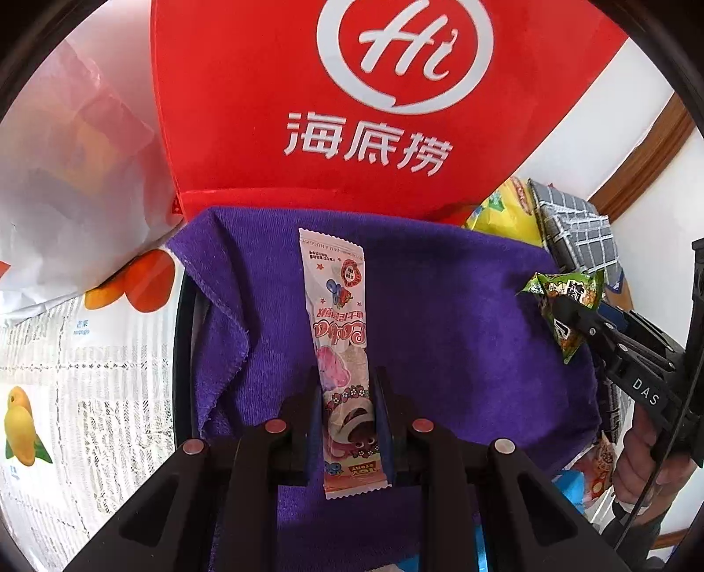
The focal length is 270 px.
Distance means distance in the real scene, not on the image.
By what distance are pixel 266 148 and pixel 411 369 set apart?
0.160 m

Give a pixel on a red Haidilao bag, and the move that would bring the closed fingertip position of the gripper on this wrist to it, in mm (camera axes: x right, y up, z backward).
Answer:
[352, 110], offset (3, 131, 22)

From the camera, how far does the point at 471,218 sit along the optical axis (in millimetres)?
217

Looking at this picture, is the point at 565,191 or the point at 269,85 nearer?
the point at 269,85

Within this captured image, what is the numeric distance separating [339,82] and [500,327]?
0.215m

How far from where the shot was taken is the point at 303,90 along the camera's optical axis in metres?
0.094

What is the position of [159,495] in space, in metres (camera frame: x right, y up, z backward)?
(-0.046, -0.047, -0.042)

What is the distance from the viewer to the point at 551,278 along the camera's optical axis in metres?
0.159

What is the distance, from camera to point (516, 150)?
0.132m

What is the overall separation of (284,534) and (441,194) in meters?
0.234

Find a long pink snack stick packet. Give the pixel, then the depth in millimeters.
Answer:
[339, 326], 115 millimeters

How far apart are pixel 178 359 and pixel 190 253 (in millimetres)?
58

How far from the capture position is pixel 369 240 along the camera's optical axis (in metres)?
0.184

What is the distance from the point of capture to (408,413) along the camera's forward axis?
0.081 m

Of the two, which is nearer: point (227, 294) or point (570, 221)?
point (227, 294)

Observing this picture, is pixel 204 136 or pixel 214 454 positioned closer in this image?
pixel 214 454

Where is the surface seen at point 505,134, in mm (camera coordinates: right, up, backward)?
(98, 105, -121)

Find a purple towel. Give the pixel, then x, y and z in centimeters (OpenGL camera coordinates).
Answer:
(462,308), at (9.3, -0.3, -20.4)

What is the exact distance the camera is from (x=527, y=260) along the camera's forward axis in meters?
0.229

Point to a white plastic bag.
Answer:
[71, 167]

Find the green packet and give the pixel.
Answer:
[588, 288]

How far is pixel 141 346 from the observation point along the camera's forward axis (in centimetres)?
13.3

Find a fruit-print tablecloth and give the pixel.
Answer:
(88, 374)
